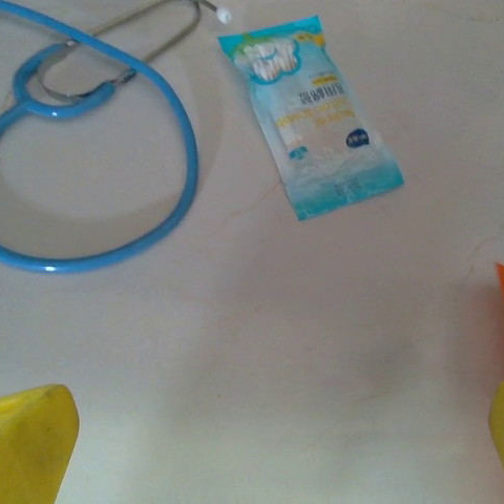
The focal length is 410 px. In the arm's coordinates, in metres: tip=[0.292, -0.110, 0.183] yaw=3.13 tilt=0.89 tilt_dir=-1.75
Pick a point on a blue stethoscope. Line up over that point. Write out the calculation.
Blue stethoscope: pixel (66, 109)
Spot straight below the gripper: (225, 424)
Error right in the picture ≈ -0.125 m
Error up in the picture ≈ 0.211 m
Picture right, in the arm's axes = (cos(yaw), sin(yaw)) = (cos(3.13), sin(3.13)) = (-1.000, 0.012)
Picture up, in the arm's axes = (-sin(yaw), cos(yaw)) = (-0.012, -1.000)
Move = error right * picture right + error up * picture up = -0.125 * (-1.000, 0.012) + 0.211 * (-0.012, -1.000) = (0.122, -0.212) m
Target = tip + move = (0.292, -0.110) + (0.122, -0.212) = (0.414, -0.322) m
Distance to move = sqrt(0.122^2 + (-0.212)^2) = 0.245 m
Lined up already (within 0.02 m)? 0.245 >= 0.02, so no
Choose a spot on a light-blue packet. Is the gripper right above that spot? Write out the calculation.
Light-blue packet: pixel (312, 116)
Spot straight below the gripper: (225, 424)
Error right in the picture ≈ 0.059 m
Error up in the picture ≈ 0.230 m
Picture right, in the arm's axes = (cos(yaw), sin(yaw)) = (cos(3.13), sin(3.13)) = (-1.000, 0.012)
Picture up, in the arm's axes = (-sin(yaw), cos(yaw)) = (-0.012, -1.000)
Move = error right * picture right + error up * picture up = 0.059 * (-1.000, 0.012) + 0.230 * (-0.012, -1.000) = (-0.062, -0.229) m
Target = tip + move = (0.292, -0.110) + (-0.062, -0.229) = (0.230, -0.339) m
Distance to move = sqrt((-0.062)^2 + (-0.229)^2) = 0.237 m
Lined up (within 0.02 m)? 0.237 >= 0.02, so no
